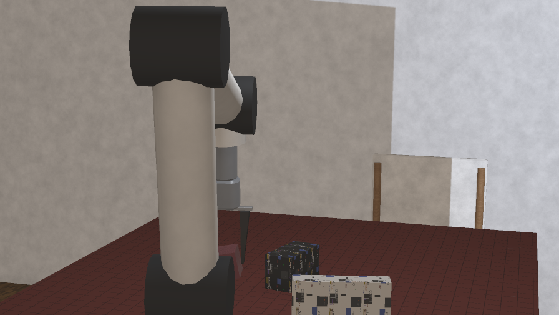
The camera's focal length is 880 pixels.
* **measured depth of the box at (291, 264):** 1.79 meters
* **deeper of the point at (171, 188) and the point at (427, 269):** The point at (427, 269)
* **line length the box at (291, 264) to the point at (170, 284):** 0.57 meters
